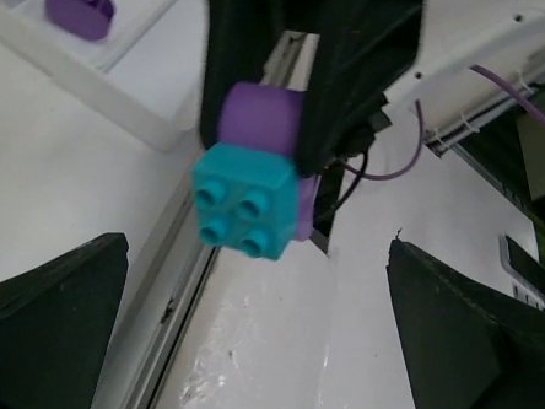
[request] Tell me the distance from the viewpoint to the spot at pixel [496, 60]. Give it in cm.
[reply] Depth: 71.6cm.
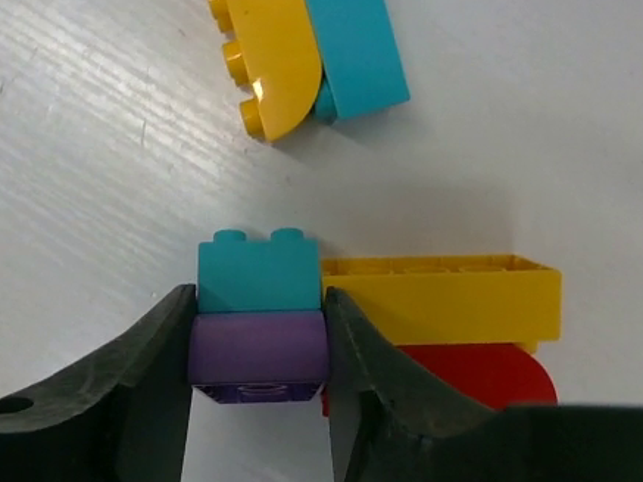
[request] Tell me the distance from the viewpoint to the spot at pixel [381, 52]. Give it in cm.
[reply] Depth: 14.6cm.
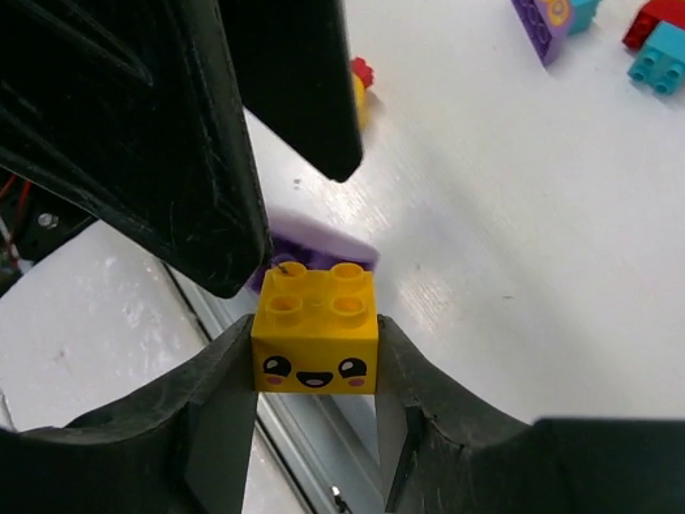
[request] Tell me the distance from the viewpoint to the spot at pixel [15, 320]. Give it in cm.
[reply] Depth: 36.7cm.
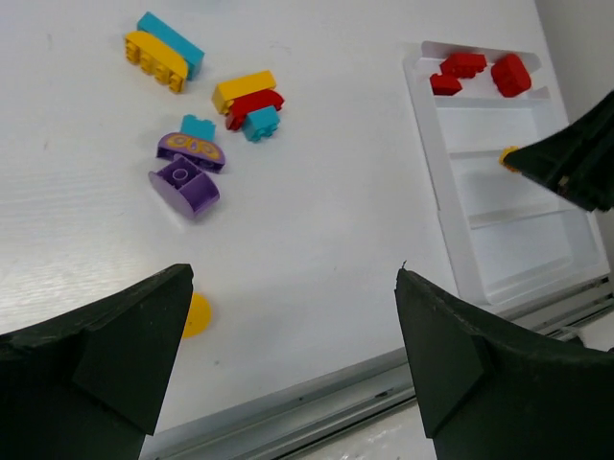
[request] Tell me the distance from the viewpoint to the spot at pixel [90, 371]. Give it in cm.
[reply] Depth: 8.2cm.
